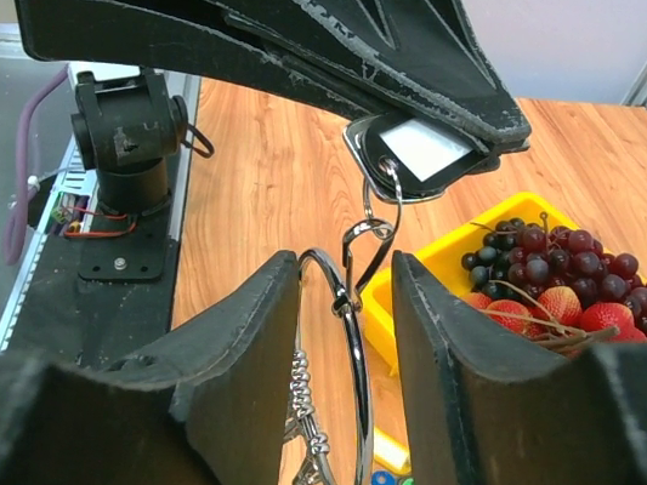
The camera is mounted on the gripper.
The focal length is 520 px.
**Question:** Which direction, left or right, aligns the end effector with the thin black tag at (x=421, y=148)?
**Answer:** Right

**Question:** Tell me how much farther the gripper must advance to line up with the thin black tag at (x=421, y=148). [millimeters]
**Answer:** About 6 millimeters

